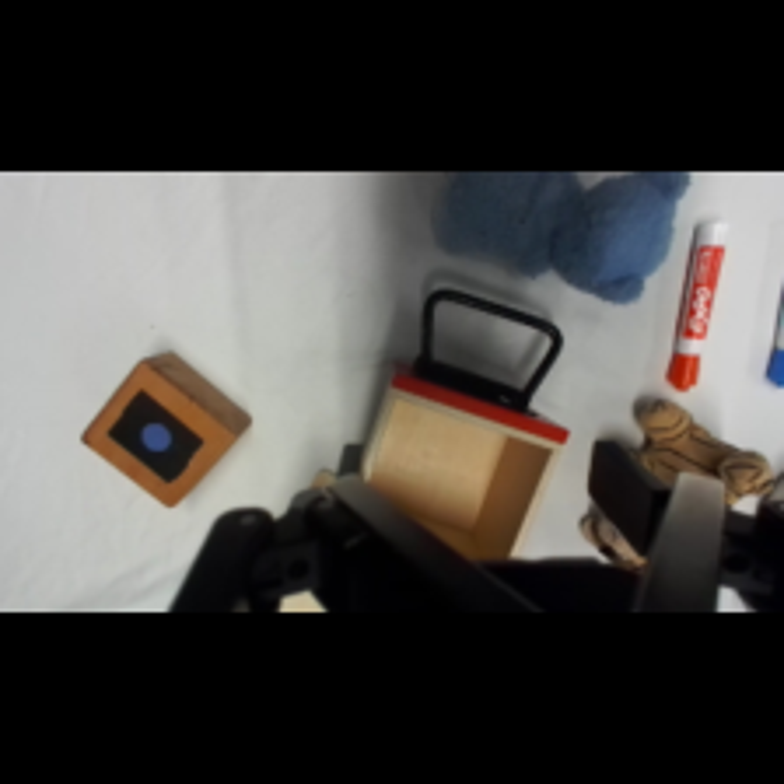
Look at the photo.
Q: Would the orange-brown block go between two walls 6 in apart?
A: yes
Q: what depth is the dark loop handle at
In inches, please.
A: 12.9 in
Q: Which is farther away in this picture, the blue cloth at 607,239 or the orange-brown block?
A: the orange-brown block
